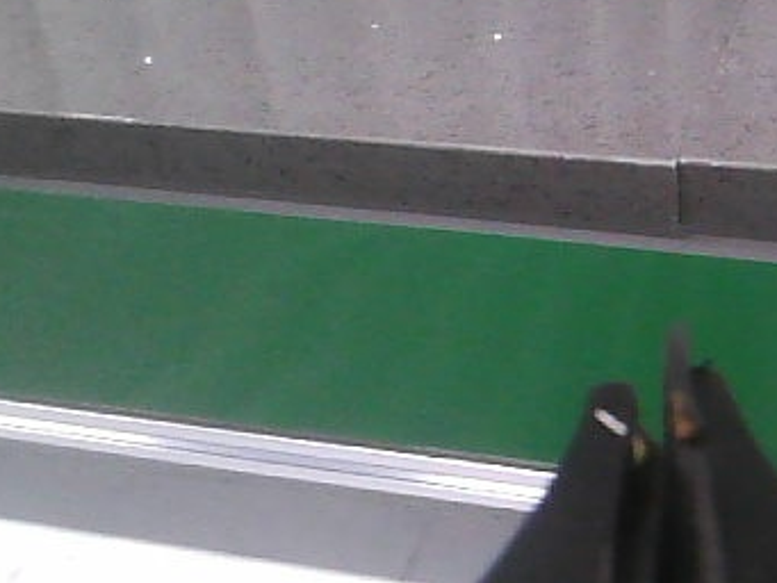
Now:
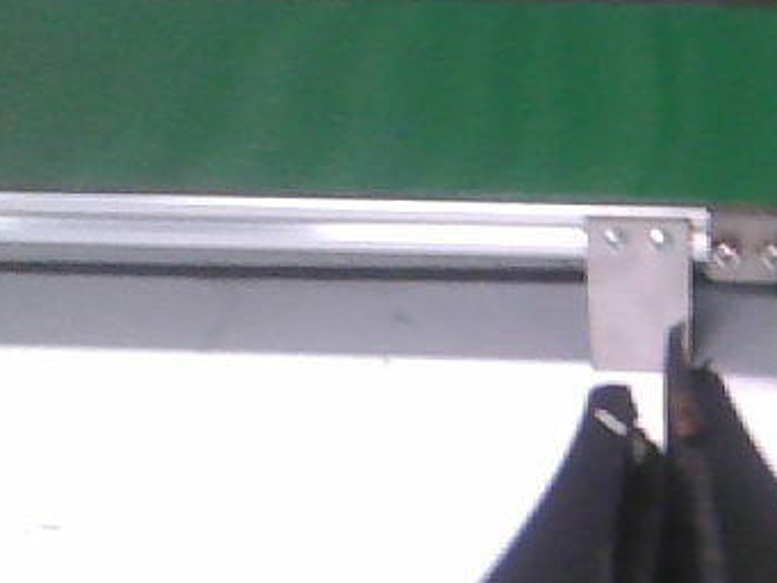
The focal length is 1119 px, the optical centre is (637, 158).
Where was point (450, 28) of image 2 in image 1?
[627, 279]
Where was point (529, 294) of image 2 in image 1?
hidden
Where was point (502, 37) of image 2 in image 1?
[675, 293]
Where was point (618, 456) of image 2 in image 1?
on the gripper
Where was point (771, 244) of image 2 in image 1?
out of view
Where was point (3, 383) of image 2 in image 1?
out of view
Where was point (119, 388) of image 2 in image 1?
out of view
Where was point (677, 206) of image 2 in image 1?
out of view
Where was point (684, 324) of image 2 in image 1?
out of view
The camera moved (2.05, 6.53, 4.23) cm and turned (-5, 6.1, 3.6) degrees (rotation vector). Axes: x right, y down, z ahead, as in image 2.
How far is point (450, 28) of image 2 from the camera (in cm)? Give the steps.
In image 1: (627, 279)
Lens distortion: small
With the camera's turn undone = (627, 279) rotated by (5, -6.1, -3.6) degrees = (512, 185)
Shift in y = 185 − 28 = 157 px
Pixels from centre = 185 − 158 = 27 px
Depth = (focal length × move down − pixels from centre × move ahead) ÷ shift = (1119 × 6.53 − 27 × 4.23) ÷ 157 = (7307.07 − 114.21) ÷ 157 = 7192.86 ÷ 157 = 45.8 cm
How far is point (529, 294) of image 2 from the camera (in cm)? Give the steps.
In image 1: hidden, so can't triangulate
Depth ≈ 42.4 cm
